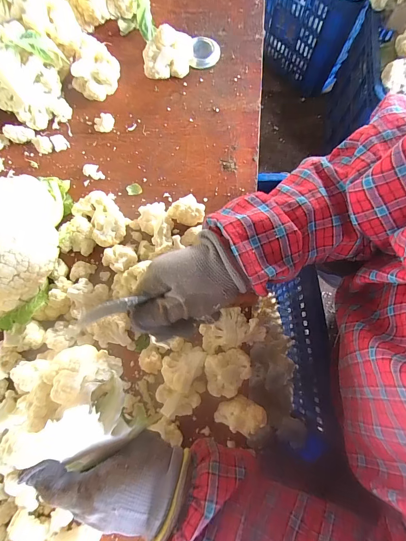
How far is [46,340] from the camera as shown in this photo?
364 mm

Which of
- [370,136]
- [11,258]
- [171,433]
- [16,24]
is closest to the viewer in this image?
[370,136]

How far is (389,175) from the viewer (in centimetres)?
20.8

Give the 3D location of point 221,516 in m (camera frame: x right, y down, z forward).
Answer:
(0.014, 0.192, 0.226)

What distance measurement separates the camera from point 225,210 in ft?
0.89

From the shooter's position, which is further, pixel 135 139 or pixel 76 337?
pixel 135 139

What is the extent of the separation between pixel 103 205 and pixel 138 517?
1.150 feet

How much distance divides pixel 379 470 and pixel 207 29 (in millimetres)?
672

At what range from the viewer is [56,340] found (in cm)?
36.3

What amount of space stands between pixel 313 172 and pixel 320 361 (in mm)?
339

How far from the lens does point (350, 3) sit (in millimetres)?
736

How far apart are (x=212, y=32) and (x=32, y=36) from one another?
0.30 meters

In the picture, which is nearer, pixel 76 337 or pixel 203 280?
pixel 203 280

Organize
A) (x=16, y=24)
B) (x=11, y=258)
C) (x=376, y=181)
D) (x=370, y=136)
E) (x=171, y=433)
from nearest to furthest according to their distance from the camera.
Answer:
(x=376, y=181)
(x=370, y=136)
(x=11, y=258)
(x=171, y=433)
(x=16, y=24)

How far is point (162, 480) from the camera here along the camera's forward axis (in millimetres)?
239

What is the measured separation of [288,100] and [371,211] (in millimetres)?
907

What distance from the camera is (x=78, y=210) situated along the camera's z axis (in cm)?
41.8

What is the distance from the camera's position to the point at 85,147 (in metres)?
0.47

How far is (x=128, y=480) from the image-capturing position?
0.23 m

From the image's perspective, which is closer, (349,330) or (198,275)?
(198,275)

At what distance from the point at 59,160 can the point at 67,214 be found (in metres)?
0.10

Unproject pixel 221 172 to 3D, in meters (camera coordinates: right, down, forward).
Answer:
(0.029, -0.152, 0.450)

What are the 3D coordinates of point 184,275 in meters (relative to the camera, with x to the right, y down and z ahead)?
(-0.015, 0.004, 0.235)
